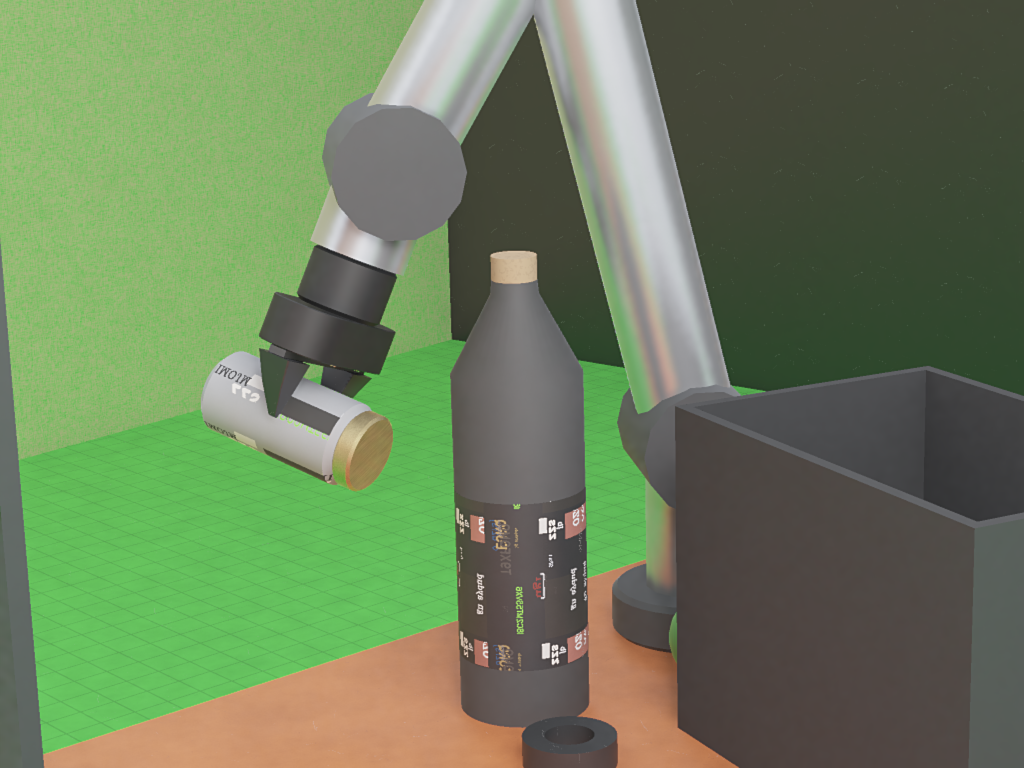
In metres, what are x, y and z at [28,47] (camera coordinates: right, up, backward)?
(-0.946, 0.658, -4.277)

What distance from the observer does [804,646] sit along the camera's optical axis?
1.295 m

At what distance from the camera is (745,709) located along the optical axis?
1.366m

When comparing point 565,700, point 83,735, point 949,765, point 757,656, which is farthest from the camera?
point 83,735

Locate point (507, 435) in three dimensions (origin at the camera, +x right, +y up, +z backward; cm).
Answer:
(-0.3, -3.3, -140.6)

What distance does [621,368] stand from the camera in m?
5.022

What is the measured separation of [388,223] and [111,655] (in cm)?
195.9

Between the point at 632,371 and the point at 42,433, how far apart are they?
3052 mm

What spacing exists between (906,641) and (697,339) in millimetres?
395

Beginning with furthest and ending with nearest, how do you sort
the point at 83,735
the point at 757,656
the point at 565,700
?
the point at 83,735 → the point at 565,700 → the point at 757,656

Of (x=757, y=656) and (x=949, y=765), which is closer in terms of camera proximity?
(x=949, y=765)

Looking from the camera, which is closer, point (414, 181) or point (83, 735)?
point (414, 181)

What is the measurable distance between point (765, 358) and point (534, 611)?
11.086 feet

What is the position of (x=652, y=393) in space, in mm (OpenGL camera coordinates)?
(100, -7, -1558)

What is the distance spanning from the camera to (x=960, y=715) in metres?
1.166

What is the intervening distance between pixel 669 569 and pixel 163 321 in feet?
10.428

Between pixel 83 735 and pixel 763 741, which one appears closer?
pixel 763 741

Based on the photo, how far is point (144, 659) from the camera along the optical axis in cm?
329.1

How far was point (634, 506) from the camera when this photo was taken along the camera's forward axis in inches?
156.74

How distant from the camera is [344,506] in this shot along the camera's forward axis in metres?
4.028

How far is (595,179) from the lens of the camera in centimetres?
151.6

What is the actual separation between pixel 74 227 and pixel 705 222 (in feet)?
4.468

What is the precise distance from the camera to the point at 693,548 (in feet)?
4.584
